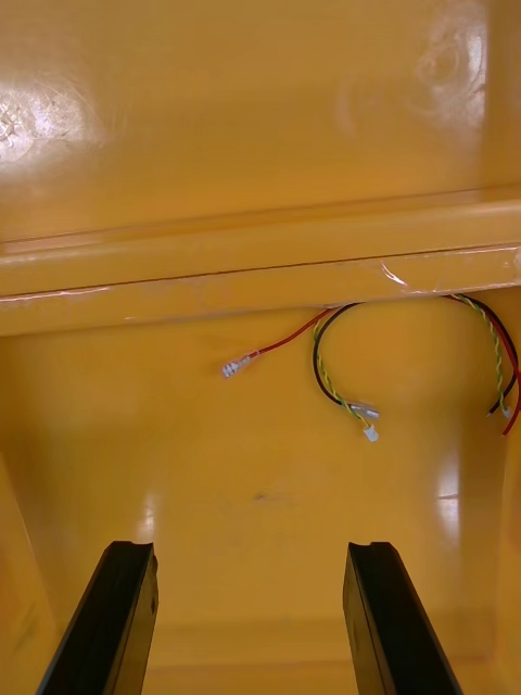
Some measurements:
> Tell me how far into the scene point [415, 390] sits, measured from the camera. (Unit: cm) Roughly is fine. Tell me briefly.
The camera is separated from point [415, 390] by 24 centimeters.
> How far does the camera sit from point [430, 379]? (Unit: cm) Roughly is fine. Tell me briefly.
Seen from the camera, point [430, 379] lies at a depth of 23 centimeters.
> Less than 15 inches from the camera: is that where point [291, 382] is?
yes
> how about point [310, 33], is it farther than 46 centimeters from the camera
no
